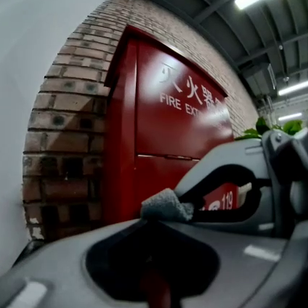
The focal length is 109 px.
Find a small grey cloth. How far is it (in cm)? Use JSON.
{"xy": [166, 205], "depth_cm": 8.6}
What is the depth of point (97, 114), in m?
0.29
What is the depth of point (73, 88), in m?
0.25
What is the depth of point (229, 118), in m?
0.26
